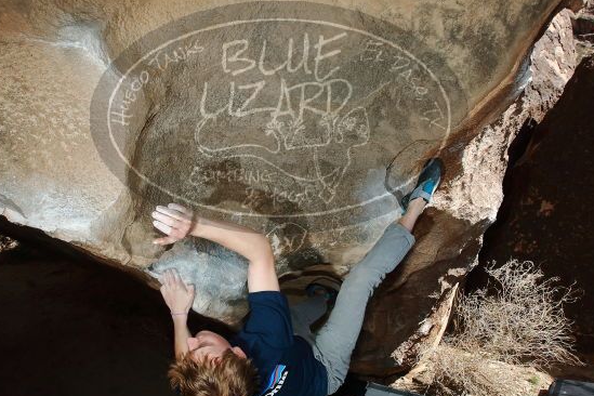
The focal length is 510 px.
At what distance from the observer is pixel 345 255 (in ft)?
7.73

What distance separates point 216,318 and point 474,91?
1.42 m

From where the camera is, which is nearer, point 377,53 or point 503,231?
point 377,53

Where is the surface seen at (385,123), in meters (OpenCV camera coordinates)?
(0.35, -0.29, 2.07)

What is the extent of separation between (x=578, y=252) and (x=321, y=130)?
92.5 inches

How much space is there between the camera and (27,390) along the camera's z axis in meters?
3.36

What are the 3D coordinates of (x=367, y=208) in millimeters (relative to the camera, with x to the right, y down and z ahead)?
(308, 48, 2267)

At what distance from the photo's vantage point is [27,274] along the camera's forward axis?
4.89 metres

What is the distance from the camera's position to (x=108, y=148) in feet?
6.19

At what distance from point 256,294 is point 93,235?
2.23 ft

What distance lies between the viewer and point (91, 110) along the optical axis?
1.81m

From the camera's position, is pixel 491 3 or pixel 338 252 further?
pixel 338 252

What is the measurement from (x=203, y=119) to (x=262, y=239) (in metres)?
0.51

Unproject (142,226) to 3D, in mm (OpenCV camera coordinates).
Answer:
(-627, 117, 2053)

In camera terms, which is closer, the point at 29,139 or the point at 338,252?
the point at 29,139

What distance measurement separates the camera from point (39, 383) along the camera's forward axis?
3436 mm

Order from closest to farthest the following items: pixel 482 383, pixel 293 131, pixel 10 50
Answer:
pixel 10 50
pixel 293 131
pixel 482 383

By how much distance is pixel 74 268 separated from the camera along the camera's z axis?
16.4 ft

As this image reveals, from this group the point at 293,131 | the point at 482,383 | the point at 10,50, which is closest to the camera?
the point at 10,50

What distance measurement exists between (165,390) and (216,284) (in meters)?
1.73

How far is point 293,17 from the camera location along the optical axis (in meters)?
1.78

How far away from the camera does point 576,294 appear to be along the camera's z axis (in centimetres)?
348

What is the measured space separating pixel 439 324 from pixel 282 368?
1.68 meters
